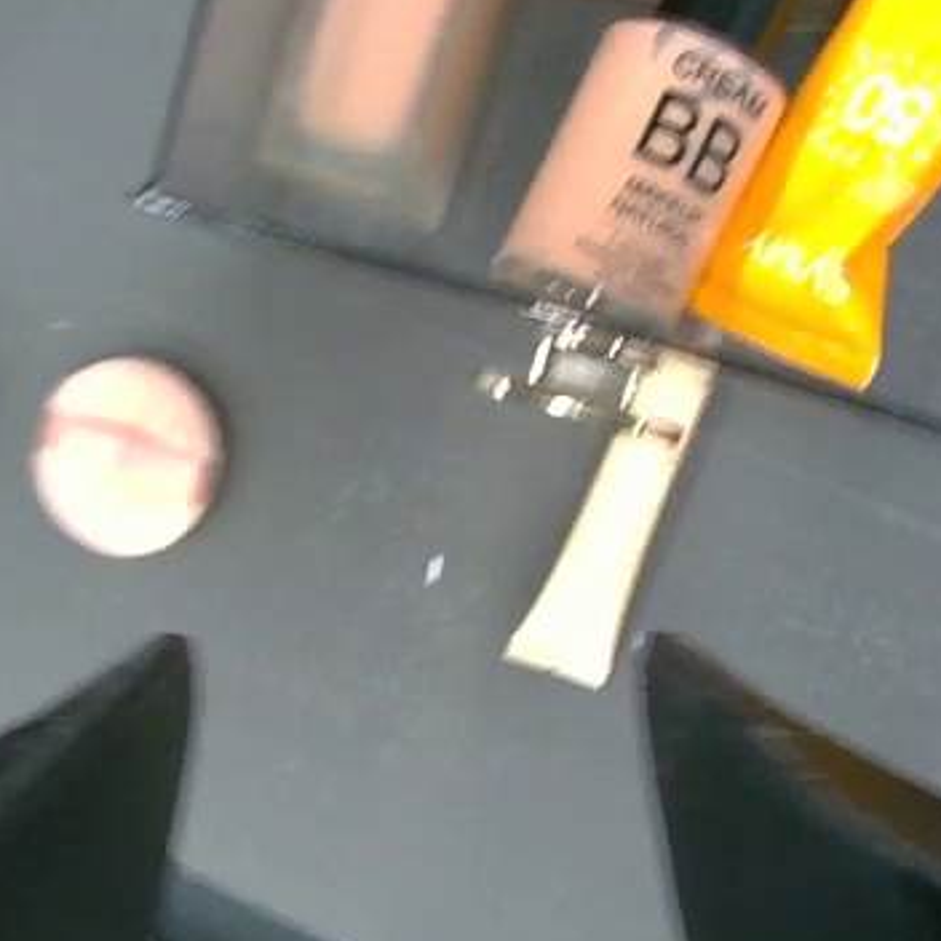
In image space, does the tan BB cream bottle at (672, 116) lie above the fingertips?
Yep.
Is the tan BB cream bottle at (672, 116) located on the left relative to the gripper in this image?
Nope.
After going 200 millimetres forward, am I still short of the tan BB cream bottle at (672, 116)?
Nope.
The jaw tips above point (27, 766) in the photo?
Yep.
